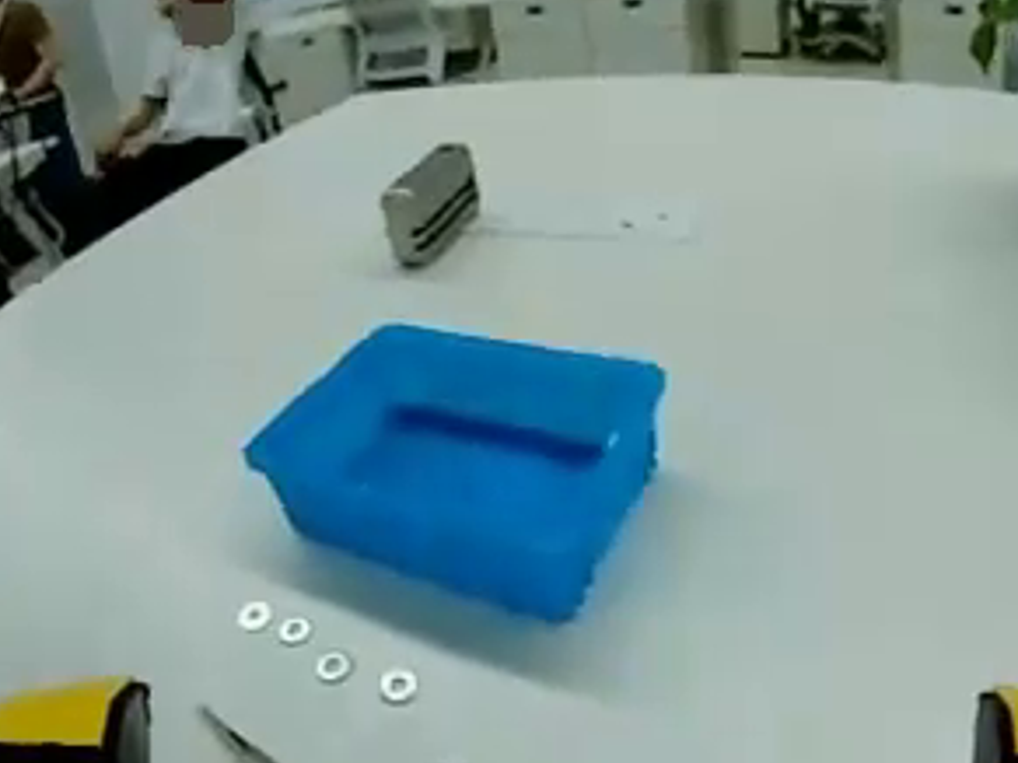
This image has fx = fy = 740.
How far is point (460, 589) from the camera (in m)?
0.332
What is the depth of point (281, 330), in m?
0.614
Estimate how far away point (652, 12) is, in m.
2.698
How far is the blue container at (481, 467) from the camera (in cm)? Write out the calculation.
Actual size ≈ 12.5 cm
Edges: (411, 572), (489, 339)
Size in pixels = √((489 − 411)² + (572 − 339)²) = 246 px
Depth = focal length × actual size / size in pixels = 740 × 12.5 / 246 = 37.6 cm
